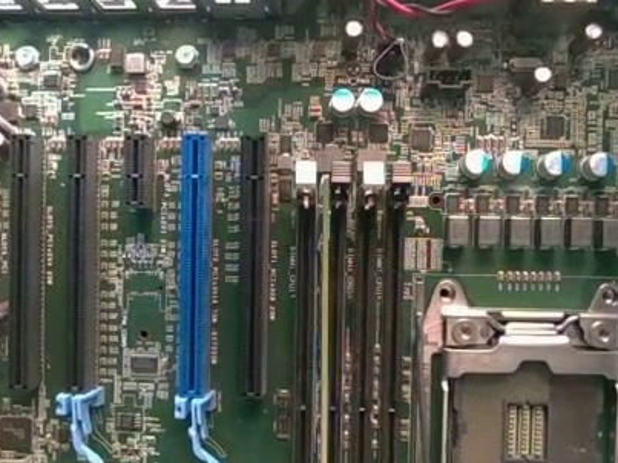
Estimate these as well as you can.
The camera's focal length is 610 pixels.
Operator: Give me the depth of the CPU socket @ <526, 428>. (in inches) Use a full sentence.
Robot: Looking through the camera, the CPU socket @ <526, 428> is about 8.2 inches away.
Operator: Find the real distance, not the image one, between the spot at <454, 39> and the CPU socket @ <526, 428>. (in inches) Use a full sentence.
Robot: From the spot at <454, 39> to the CPU socket @ <526, 428> it is 5.3 inches.
Operator: From this vantage point, how far off is the spot at <454, 39> (inches)? Use a full sentence.
Robot: The spot at <454, 39> lies at roughly 8.1 inches from the camera.
Operator: Is the spot at <261, 436> less than 6 inches from the camera?
Robot: no
Operator: What's the depth of the spot at <250, 51> in this frame (inches)? Use a full sentence.
Robot: By my estimate, the spot at <250, 51> is 8.6 inches from the camera.
Operator: distance camera the spot at <476, 252>
(in inches) Use a full sentence.
Robot: The spot at <476, 252> lies at roughly 8.4 inches from the camera.
Operator: Depth of the spot at <512, 276> from the viewer (inches)? Use a full sentence.
Robot: The estimated depth of the spot at <512, 276> from the camera is 8.3 inches.
Operator: Work out how far the spot at <203, 2> is from the camera's viewpoint. (in inches) Tell me briefly.
Robot: The depth at the spot at <203, 2> is 8.1 inches.
